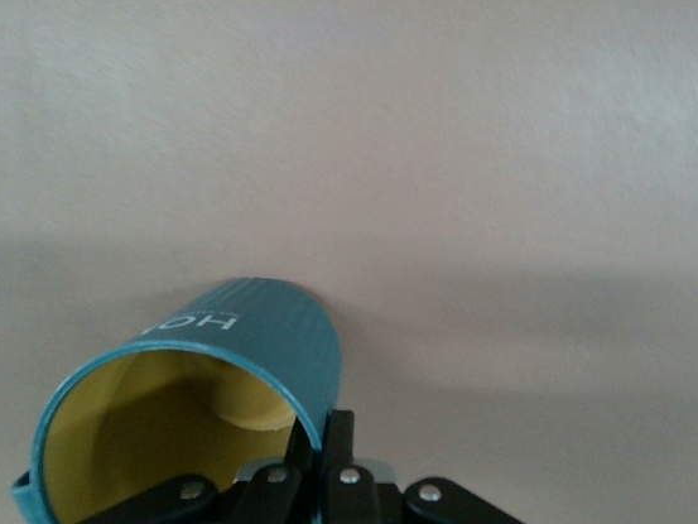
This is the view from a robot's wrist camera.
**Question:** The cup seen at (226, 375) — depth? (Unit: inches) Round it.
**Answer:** 9 inches.

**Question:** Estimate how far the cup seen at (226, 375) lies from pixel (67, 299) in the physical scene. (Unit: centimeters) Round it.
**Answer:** 8 centimeters.

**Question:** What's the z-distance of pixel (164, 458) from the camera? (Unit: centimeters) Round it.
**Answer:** 19 centimeters.

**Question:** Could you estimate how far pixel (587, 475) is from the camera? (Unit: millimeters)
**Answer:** 240 millimeters.

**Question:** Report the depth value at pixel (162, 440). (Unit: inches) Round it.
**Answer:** 8 inches.

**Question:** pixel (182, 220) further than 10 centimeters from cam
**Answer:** Yes.

